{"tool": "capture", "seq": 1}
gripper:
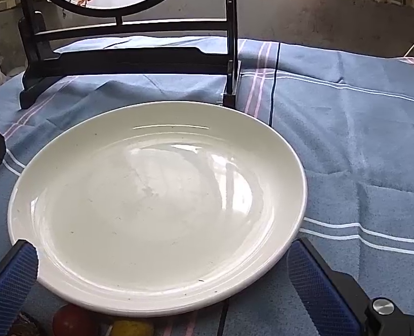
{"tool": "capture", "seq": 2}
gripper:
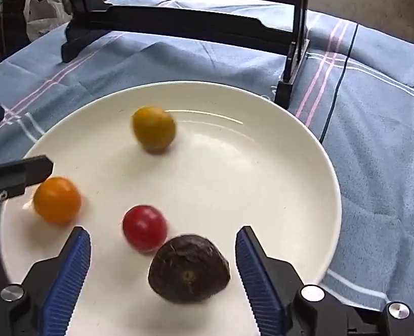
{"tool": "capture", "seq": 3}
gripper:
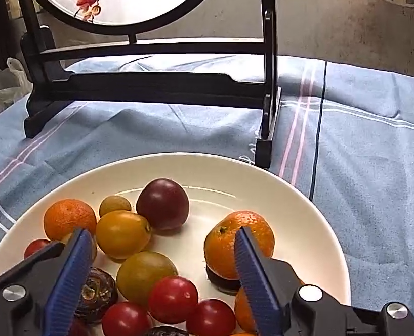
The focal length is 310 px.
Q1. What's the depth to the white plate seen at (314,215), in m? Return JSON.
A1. {"value_m": 0.216}

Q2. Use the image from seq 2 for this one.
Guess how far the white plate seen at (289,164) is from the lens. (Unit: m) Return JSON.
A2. {"value_m": 0.251}

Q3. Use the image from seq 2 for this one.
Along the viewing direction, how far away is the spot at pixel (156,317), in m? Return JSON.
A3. {"value_m": 0.178}

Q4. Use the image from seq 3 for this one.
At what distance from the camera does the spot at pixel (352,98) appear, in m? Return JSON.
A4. {"value_m": 0.412}

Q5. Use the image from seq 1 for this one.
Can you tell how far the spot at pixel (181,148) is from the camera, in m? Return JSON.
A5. {"value_m": 0.330}

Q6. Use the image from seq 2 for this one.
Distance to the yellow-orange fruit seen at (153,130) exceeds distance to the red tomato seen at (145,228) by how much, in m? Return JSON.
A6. {"value_m": 0.065}

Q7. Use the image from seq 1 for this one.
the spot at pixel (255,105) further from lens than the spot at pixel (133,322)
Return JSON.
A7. {"value": true}

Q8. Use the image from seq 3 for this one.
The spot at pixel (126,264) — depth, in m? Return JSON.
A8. {"value_m": 0.191}

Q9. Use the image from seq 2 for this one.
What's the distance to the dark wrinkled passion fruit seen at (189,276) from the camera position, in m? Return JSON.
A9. {"value_m": 0.169}

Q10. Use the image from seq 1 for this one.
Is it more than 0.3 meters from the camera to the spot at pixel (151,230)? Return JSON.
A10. {"value": false}

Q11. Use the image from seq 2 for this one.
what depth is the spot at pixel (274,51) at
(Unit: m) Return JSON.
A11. {"value_m": 0.360}

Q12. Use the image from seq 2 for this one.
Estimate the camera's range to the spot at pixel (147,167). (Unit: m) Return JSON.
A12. {"value_m": 0.267}

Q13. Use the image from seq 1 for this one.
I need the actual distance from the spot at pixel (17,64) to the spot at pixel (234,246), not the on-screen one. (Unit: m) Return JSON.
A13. {"value_m": 1.492}

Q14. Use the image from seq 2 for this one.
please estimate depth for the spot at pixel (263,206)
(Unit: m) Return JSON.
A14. {"value_m": 0.235}

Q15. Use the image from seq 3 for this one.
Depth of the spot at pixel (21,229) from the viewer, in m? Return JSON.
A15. {"value_m": 0.223}

